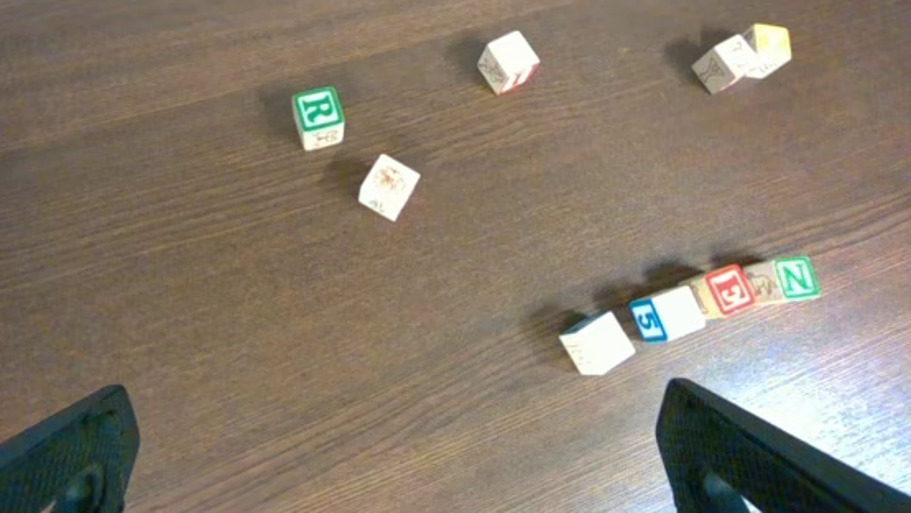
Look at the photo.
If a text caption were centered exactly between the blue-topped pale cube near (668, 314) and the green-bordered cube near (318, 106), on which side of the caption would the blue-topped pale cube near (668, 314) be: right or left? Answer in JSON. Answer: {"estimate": "right"}
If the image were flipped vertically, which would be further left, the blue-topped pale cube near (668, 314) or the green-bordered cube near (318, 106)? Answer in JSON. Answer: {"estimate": "the green-bordered cube"}
